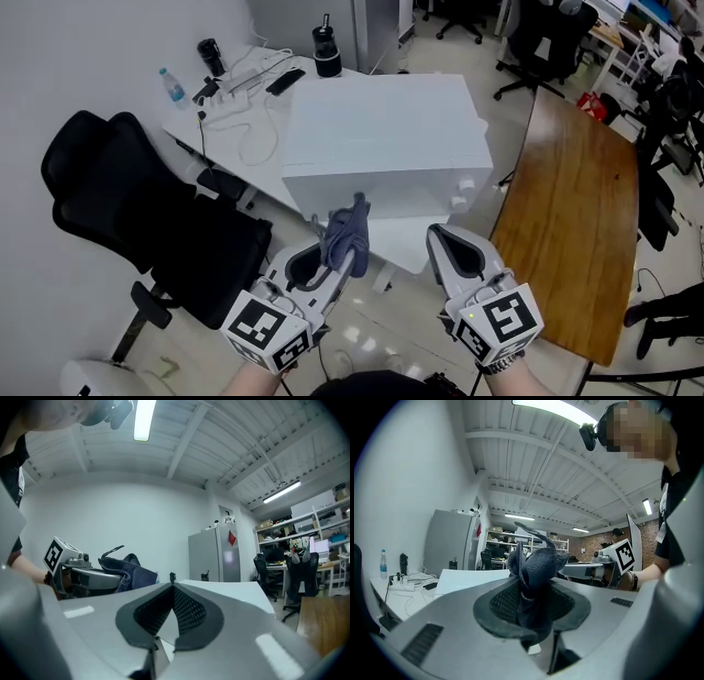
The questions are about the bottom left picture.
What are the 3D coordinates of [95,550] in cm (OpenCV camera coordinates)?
(-108.3, 14.0, 95.9)

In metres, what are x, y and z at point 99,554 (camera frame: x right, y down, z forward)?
(-1.018, 0.194, 0.973)

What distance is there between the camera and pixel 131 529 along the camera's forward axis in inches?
47.00

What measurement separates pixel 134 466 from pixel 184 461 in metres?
0.984

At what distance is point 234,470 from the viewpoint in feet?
4.690

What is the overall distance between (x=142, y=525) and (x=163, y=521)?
32.6cm

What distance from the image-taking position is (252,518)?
2621mm

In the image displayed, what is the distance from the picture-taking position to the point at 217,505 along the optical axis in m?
1.619

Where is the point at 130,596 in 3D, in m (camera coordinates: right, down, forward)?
(-0.040, 0.052, 0.067)

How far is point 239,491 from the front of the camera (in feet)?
6.828

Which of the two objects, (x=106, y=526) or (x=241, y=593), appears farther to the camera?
(x=106, y=526)

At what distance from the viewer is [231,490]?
2.020 metres

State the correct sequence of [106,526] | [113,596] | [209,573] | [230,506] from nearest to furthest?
[113,596] → [209,573] → [106,526] → [230,506]

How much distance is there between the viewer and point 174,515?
1.476m

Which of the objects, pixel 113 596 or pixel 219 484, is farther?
pixel 219 484

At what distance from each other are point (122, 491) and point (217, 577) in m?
1.843

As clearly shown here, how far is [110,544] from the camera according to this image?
1053mm

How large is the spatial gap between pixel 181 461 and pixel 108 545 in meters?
1.942

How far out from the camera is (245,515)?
7.945 ft

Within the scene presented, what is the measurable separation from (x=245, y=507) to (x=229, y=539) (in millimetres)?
2719

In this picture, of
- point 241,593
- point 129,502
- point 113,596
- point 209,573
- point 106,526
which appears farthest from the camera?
point 129,502

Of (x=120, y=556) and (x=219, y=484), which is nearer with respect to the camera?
(x=120, y=556)

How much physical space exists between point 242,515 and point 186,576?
2580 mm
